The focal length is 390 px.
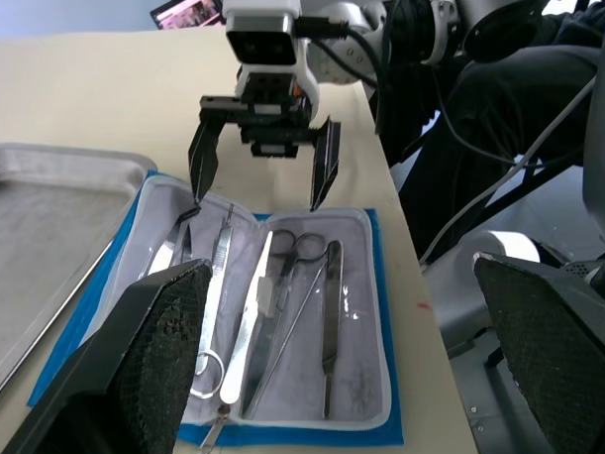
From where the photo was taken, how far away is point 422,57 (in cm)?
35.0

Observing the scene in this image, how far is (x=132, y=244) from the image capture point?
0.25m

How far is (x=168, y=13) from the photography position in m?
0.94

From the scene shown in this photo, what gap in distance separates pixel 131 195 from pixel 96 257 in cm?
6.9

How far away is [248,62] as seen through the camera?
257 millimetres

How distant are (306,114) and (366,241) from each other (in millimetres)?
100

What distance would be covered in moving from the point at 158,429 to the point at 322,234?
22.3 cm

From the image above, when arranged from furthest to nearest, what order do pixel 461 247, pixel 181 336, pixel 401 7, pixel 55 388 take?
pixel 461 247 → pixel 401 7 → pixel 181 336 → pixel 55 388

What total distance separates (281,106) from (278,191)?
3.10 inches

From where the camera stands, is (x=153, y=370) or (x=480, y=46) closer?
(x=153, y=370)

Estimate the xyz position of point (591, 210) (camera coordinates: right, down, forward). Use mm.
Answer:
(193, -11, 256)

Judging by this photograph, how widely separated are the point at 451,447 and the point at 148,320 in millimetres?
175

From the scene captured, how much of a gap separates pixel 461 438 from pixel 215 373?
128mm

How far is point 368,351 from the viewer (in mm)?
216

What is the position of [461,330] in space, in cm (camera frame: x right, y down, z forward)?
(19.3, 12.5, 47.0)

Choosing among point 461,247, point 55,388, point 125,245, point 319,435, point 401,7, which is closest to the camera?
point 55,388

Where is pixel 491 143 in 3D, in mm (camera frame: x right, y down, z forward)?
(258, -114, 528)

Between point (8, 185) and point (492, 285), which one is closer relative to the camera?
point (492, 285)

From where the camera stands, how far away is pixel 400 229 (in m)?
0.29

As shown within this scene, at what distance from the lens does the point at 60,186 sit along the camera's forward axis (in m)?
0.35

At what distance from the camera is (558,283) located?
73 millimetres

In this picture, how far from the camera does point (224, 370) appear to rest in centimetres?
21.2

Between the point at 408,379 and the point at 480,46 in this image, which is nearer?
the point at 408,379
